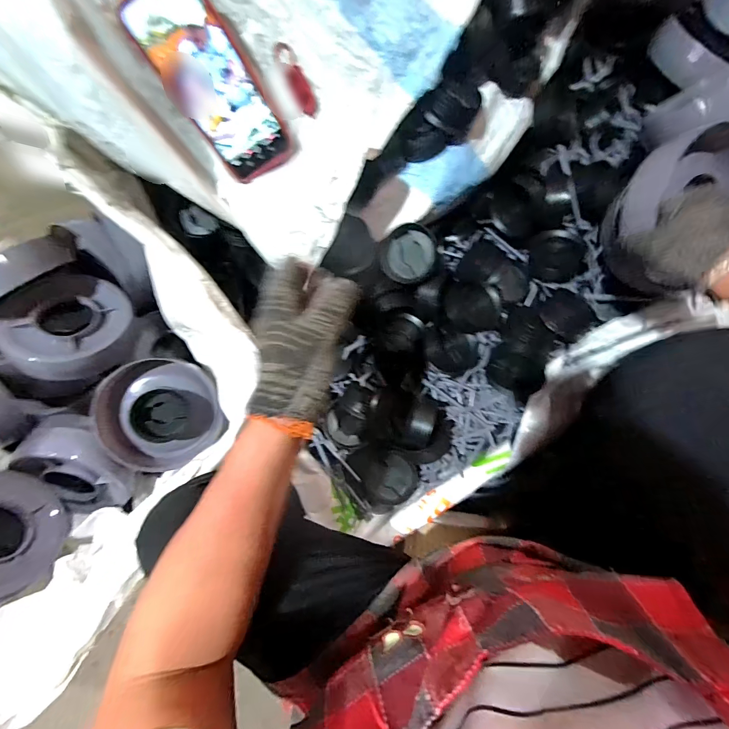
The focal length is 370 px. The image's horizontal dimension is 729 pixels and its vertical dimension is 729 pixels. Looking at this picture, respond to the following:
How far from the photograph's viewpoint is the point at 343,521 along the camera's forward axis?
0.520 m

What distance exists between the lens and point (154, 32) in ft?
1.090

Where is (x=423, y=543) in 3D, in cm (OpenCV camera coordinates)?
(8.4, 25.5, 52.3)

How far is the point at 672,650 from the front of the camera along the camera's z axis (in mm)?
188

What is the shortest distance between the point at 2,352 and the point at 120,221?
0.795 feet

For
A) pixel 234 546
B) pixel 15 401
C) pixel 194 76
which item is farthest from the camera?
pixel 15 401

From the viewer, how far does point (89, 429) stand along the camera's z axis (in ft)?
1.643

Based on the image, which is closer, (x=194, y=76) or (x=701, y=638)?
(x=701, y=638)

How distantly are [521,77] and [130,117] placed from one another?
0.480 meters

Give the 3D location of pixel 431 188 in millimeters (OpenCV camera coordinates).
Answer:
(87, -229, 474)

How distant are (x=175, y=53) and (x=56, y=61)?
0.106 meters

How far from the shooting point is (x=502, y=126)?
1.602ft

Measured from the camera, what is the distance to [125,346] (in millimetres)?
542

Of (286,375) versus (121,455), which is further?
(121,455)

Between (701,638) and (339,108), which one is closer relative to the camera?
(701,638)

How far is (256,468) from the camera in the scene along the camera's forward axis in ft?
0.834

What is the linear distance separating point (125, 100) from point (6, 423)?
1.675 ft

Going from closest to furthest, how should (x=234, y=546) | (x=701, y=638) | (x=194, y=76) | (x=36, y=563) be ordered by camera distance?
(x=701, y=638) → (x=234, y=546) → (x=194, y=76) → (x=36, y=563)

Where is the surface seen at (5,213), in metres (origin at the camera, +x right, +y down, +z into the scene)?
(-0.543, -0.229, 0.554)

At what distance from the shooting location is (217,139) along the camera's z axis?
1.287 feet

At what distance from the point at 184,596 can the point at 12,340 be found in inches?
17.27

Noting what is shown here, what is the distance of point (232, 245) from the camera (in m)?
0.516

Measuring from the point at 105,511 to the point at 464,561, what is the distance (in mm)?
518
